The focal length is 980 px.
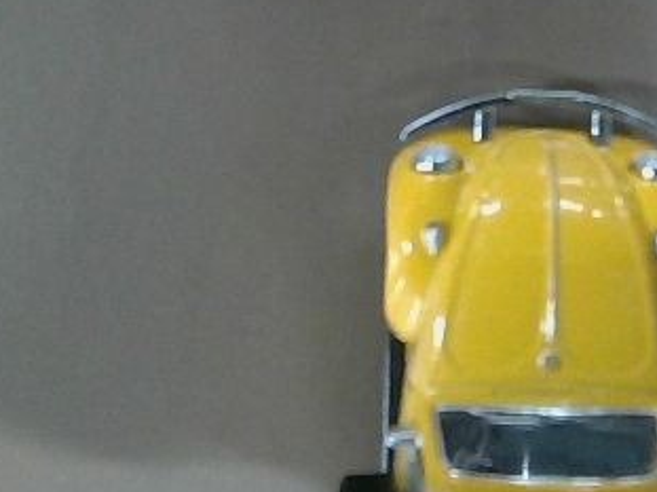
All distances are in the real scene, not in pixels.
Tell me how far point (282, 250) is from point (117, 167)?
3.0 cm

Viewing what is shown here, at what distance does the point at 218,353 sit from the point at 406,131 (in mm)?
50

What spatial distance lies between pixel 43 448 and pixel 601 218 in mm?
103

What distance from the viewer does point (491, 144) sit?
0.490ft

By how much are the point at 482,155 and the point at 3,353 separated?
0.287 feet

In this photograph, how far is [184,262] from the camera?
16.9 cm

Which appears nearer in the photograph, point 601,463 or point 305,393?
point 601,463

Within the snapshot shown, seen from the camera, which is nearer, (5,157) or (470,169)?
(470,169)

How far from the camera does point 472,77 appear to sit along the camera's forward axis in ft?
0.52

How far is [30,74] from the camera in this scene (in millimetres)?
163

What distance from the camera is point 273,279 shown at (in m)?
0.17

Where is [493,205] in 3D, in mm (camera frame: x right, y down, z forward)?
(24, -6, 142)

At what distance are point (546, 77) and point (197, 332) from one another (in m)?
0.07

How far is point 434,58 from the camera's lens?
0.521 feet

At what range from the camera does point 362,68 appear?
0.16 metres

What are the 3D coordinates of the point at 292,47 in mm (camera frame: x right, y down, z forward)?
(-6, -32, 160)

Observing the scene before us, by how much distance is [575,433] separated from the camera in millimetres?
132

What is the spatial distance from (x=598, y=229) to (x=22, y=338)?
0.10 meters

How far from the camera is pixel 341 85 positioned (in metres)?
0.16

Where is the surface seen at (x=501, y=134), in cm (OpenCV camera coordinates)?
(2.8, -1.8, 15.4)
